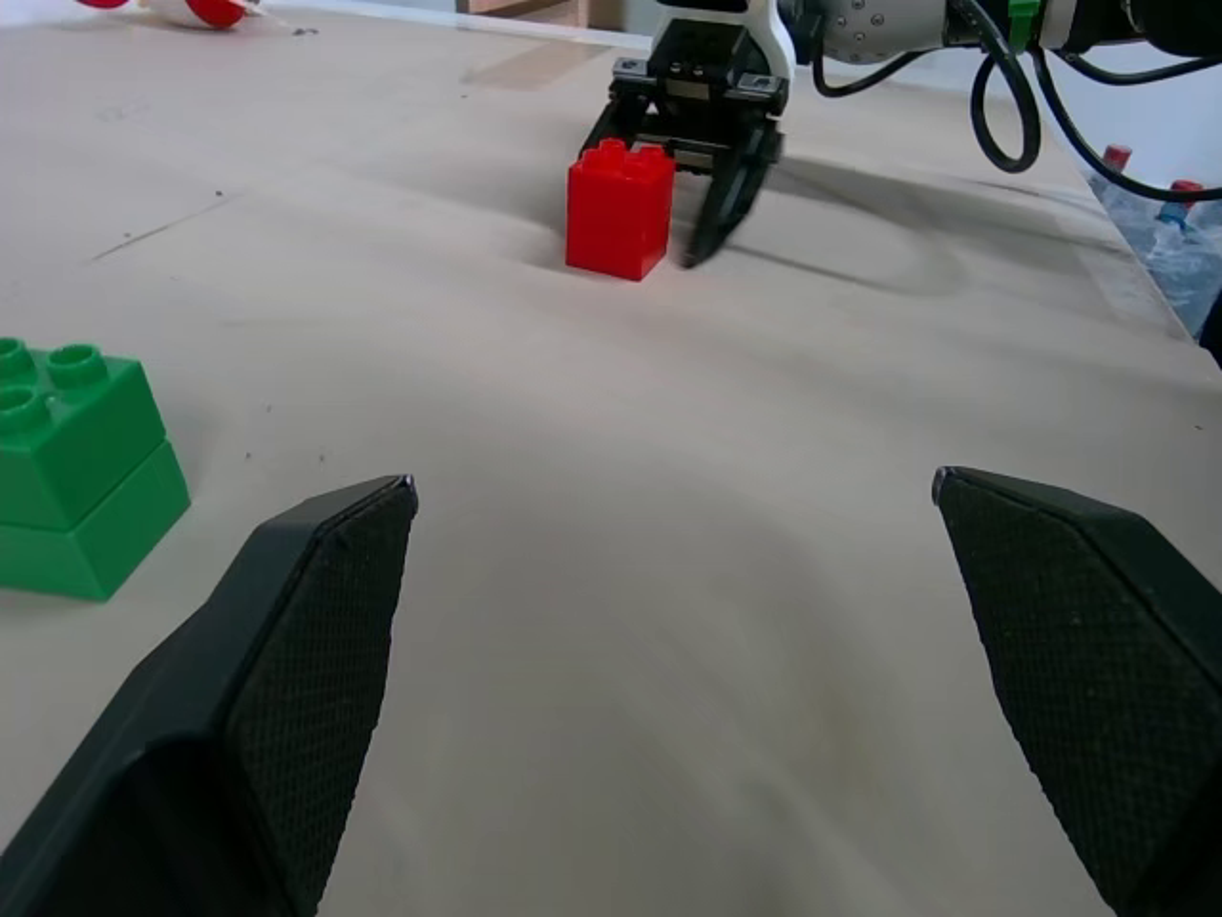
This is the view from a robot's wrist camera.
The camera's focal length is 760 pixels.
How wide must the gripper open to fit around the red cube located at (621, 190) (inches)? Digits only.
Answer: 1.5
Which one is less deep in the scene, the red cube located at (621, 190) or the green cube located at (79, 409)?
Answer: green cube
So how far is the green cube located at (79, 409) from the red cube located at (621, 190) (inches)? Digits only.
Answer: 7.5
